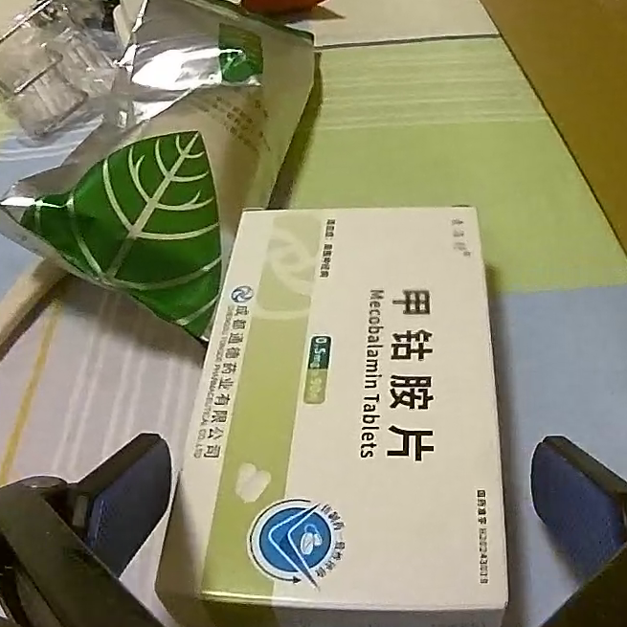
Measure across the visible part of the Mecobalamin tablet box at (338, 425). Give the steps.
Actual span ≈ 6.6 cm
Edges: (191, 425), (498, 425)
Span in pixels = 498 − 191 = 307 px
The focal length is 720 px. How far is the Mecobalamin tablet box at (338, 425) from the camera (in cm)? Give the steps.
Distance = focal length × actual span ÷ span in pixels = 720 × 6.6 ÷ 307 = 15.5 cm
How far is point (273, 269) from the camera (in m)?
0.192
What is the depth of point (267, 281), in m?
0.189
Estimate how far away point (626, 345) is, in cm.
19.8
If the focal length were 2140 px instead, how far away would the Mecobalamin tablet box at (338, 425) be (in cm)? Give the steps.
Distance = focal length × actual span ÷ span in pixels = 2140 × 6.6 ÷ 307 = 46.0 cm
